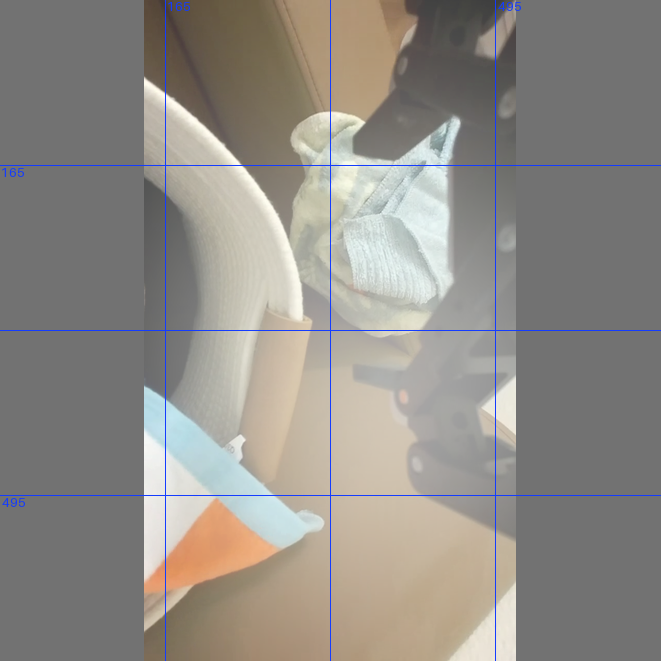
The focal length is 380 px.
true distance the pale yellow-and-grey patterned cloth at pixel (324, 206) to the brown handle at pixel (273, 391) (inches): 7.1
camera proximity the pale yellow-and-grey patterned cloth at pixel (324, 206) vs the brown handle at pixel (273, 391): brown handle
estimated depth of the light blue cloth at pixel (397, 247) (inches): 13.8
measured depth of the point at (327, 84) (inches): 12.8
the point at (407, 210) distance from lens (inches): 14.0
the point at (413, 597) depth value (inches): 11.2
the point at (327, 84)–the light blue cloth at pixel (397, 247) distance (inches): 5.9
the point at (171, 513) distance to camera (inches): 9.3
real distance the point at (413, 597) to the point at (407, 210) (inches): 12.6
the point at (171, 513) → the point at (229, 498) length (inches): 1.4
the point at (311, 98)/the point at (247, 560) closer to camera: point at (247, 560)
